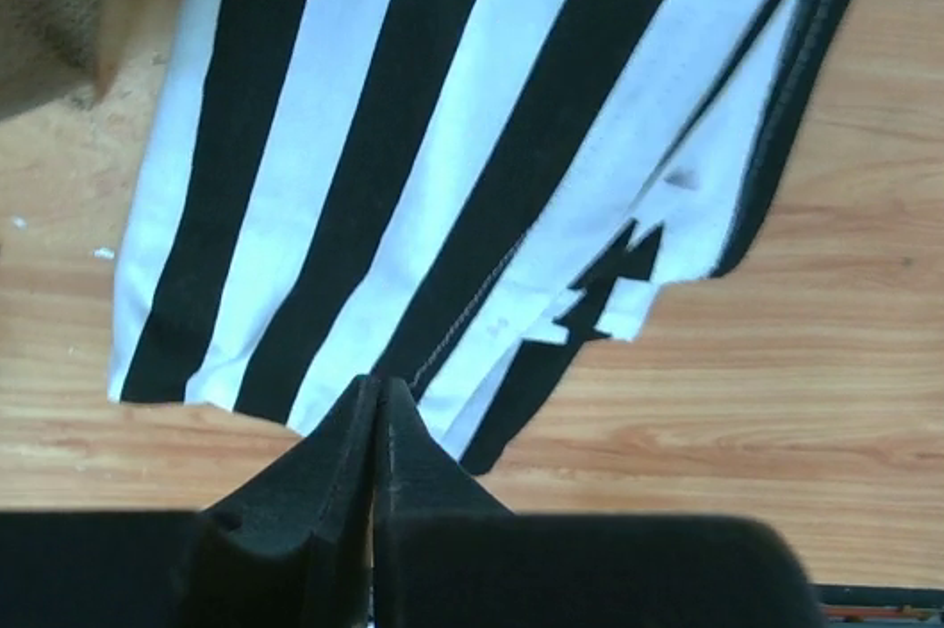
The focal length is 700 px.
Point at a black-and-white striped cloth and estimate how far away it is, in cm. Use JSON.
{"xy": [472, 113], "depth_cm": 17.2}
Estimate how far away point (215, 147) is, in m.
0.18
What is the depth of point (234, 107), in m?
0.17
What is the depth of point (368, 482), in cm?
9.2
